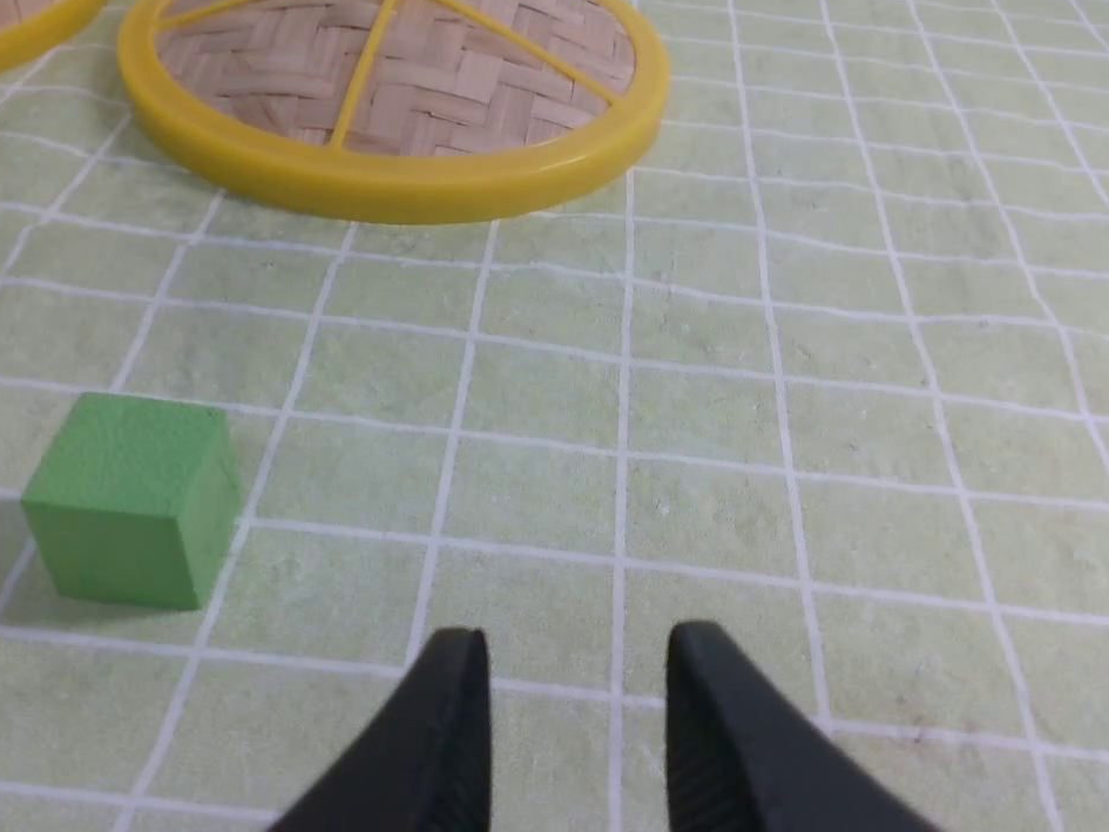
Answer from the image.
Query: Width across the green cube, please.
Result: about 5.0 centimeters
